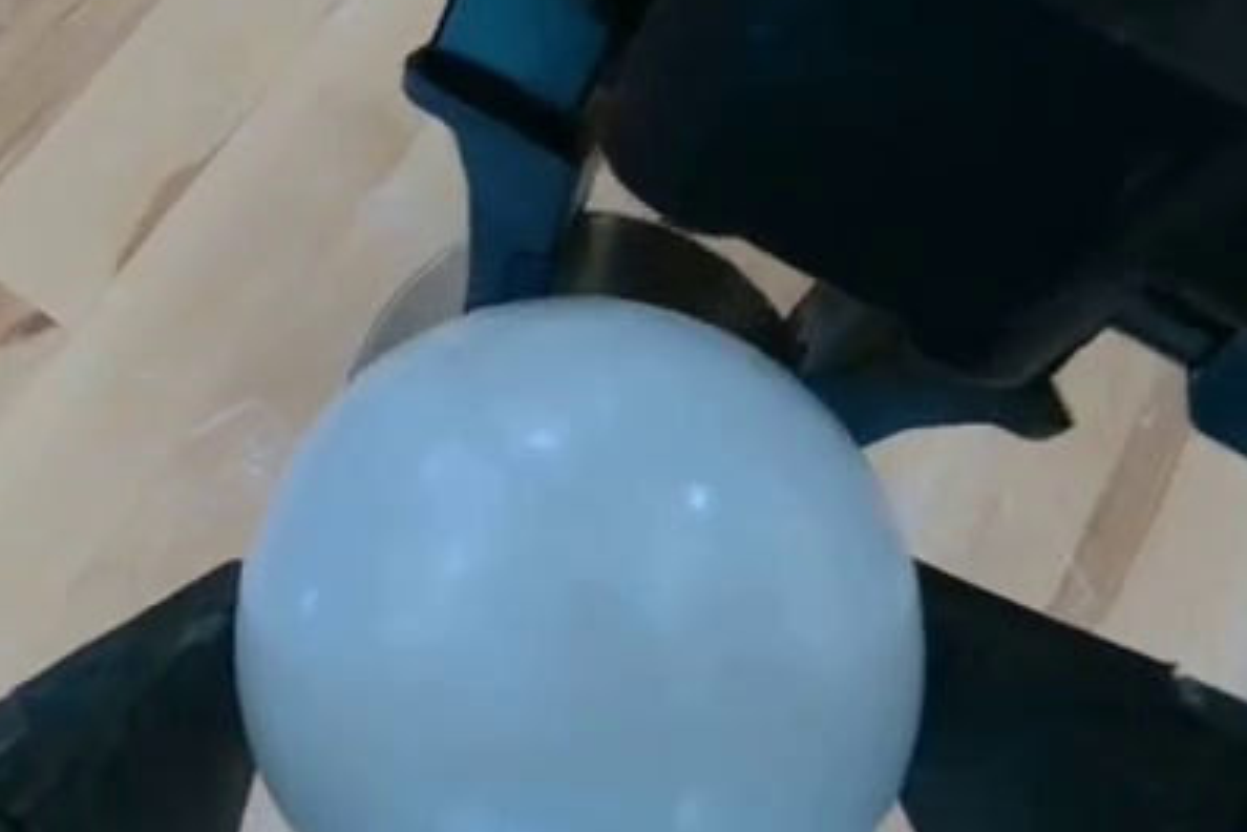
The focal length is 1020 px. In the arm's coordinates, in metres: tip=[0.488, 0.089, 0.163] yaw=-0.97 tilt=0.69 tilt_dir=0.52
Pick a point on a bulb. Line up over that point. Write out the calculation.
Bulb: at (584, 635)
Going straight down, the gripper lands at: (571, 617)
Error right in the image ~ -0.004 m
Error up in the image ~ -0.007 m
Image right, in the arm's axes = (cos(yaw), sin(yaw)) = (cos(-0.97), sin(-0.97)) = (0.565, -0.825)
Image up, in the arm's axes = (-sin(yaw), cos(yaw)) = (0.825, 0.565)
Move = error right * image right + error up * image up = -0.004 * (0.565, -0.825) + (-0.007) * (0.825, 0.565) = (-0.008, -0.001) m
New position = tip + move = (0.488, 0.089) + (-0.008, -0.001) = (0.480, 0.088) m
Distance to move = sqrt((-0.008)**2 + (-0.001)**2) = 0.008 m
Lined up before moving (within 0.02 m)? 0.008 < 0.02, so yes
